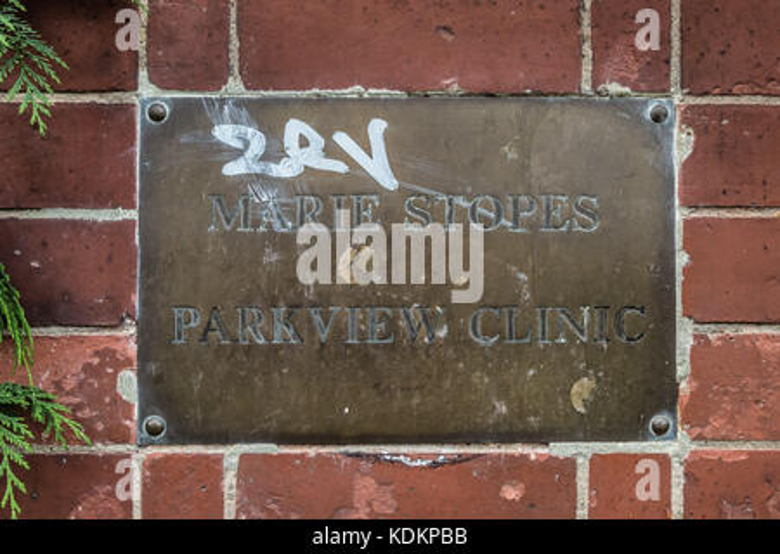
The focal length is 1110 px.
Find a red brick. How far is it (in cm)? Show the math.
Position in the image: (406, 485)
Endpoints: (236, 489), (572, 489)
Span in pixels = 572 - 236 = 336 px
Actual span ~ 21.4 cm
Depth = focal length * actual span / span in pixels = 1110 * 21.4 / 336 = 70.7 cm
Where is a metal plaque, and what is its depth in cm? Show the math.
Position in the image: (404, 269)
Endpoints: (144, 274), (669, 269)
Span in pixels = sqrt((669 - 144)**2 + (274 - 269)**2) = 525 px
Actual span ~ 33.5 cm
Depth = focal length * actual span / span in pixels = 1110 * 33.5 / 525 = 70.8 cm
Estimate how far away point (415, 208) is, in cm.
71.0
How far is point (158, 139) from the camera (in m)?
0.710
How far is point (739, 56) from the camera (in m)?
0.708
